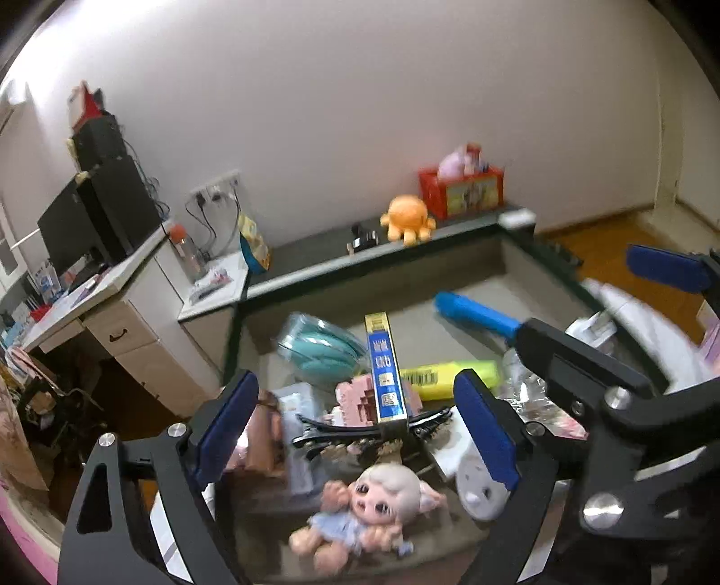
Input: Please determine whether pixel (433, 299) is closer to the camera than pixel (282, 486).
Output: No.
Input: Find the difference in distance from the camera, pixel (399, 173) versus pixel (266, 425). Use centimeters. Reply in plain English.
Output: Roughly 96 centimetres farther from the camera.
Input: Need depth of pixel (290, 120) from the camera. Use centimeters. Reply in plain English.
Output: Around 89 centimetres.
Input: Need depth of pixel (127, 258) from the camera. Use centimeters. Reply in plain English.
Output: It's 74 centimetres away.
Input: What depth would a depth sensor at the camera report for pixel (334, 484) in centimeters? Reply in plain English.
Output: That's 12 centimetres.
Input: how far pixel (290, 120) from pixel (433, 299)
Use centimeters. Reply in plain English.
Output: I'd say 98 centimetres.
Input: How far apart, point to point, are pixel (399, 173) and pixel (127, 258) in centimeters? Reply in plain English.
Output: About 114 centimetres apart.
